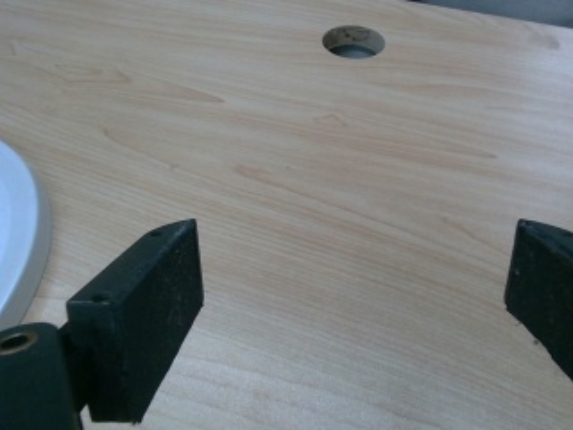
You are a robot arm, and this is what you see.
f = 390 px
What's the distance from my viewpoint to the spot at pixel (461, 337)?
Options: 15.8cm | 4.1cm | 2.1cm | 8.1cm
15.8cm
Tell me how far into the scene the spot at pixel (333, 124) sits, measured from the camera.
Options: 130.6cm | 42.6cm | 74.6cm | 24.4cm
24.4cm
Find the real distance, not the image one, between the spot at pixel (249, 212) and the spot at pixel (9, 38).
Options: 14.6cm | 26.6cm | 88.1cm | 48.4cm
26.6cm
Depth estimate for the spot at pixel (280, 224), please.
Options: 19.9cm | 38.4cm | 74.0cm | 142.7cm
19.9cm
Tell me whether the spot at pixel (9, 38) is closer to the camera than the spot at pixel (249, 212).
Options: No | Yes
No
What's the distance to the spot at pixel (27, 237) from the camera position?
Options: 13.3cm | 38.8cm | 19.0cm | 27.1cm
19.0cm
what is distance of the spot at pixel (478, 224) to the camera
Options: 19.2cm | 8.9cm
19.2cm
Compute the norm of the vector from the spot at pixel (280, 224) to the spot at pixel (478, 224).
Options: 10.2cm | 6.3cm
10.2cm
